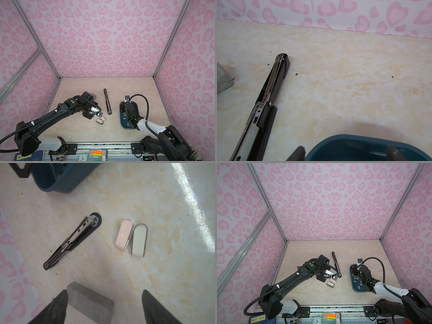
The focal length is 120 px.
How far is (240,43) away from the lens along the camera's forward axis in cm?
44.0

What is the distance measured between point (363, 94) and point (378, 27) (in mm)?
313

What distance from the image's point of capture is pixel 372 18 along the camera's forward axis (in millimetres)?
426

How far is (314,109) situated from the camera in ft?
0.824

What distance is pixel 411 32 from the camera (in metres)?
0.415

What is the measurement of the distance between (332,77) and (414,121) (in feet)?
0.653

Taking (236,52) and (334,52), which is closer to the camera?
(334,52)

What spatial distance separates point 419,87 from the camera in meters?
0.253

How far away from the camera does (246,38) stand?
0.459 meters

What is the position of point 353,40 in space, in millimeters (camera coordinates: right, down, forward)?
(101, -127, 401)

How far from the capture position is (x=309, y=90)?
28.5 centimetres

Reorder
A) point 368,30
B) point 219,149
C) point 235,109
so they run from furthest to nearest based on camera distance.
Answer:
point 368,30
point 235,109
point 219,149

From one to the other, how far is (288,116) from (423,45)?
45.1 cm

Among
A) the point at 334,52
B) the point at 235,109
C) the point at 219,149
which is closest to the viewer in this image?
the point at 219,149

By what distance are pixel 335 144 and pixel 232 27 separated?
569 millimetres

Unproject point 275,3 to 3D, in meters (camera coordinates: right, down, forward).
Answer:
(-0.178, -0.274, 0.501)

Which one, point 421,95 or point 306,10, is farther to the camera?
point 306,10

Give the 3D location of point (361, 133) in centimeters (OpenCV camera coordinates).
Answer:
(6.7, 9.1, 20.7)

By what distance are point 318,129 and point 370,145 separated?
10.7 centimetres

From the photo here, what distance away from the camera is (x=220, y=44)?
17.49 inches

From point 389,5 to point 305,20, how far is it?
1.059 feet

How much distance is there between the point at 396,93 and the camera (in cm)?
25.0
